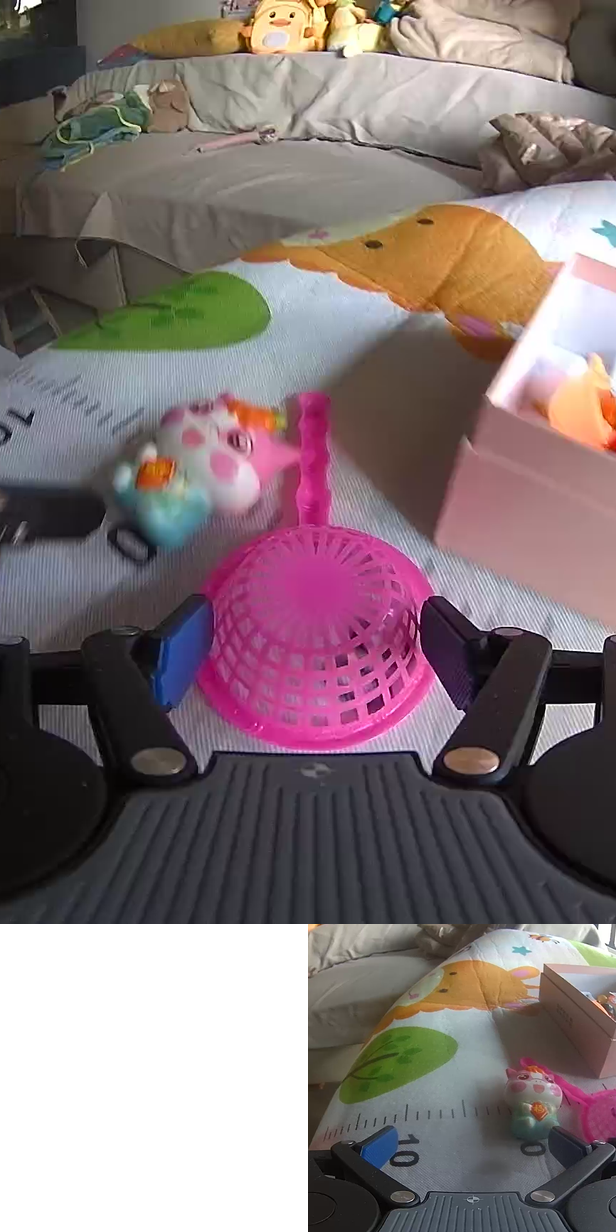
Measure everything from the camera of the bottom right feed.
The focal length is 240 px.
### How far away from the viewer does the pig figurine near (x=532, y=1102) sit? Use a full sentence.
The pig figurine near (x=532, y=1102) sits 175 millimeters from the camera.

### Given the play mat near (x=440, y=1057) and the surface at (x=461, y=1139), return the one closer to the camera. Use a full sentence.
Between the play mat near (x=440, y=1057) and the surface at (x=461, y=1139), the one closer to the camera is the surface at (x=461, y=1139).

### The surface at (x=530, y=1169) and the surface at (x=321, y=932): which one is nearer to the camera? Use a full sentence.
Comparing the surface at (x=530, y=1169) and the surface at (x=321, y=932), the smaller distance from the camera belongs to the surface at (x=530, y=1169).

